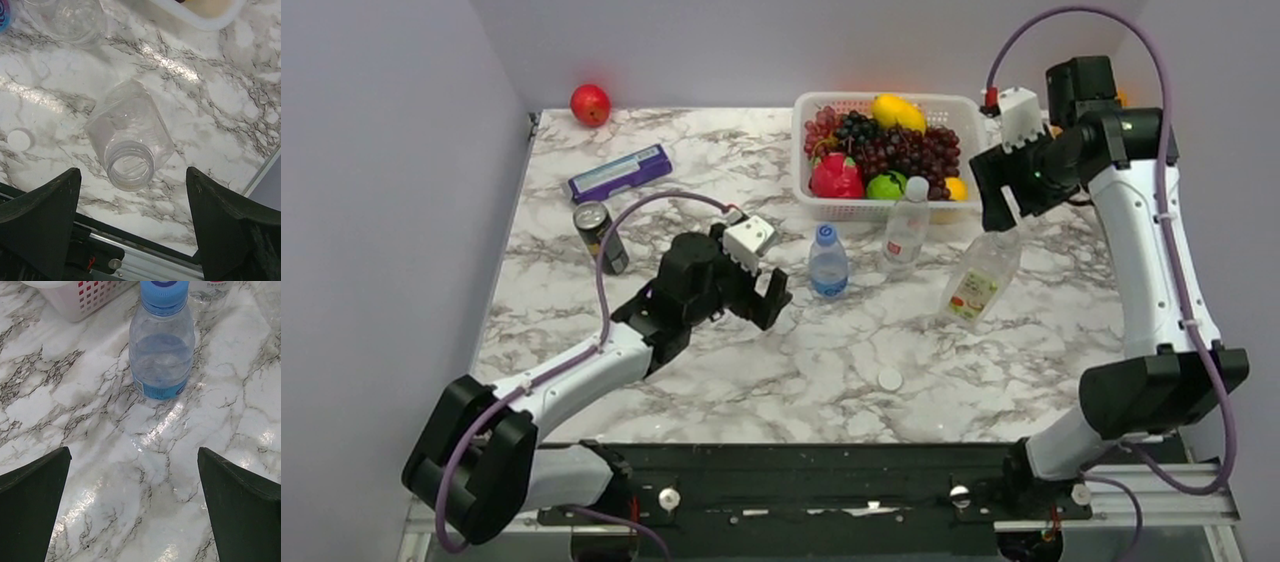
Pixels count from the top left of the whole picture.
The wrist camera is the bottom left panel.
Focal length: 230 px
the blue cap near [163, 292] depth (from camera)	5.5 inches
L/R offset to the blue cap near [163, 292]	Right 0.8 inches
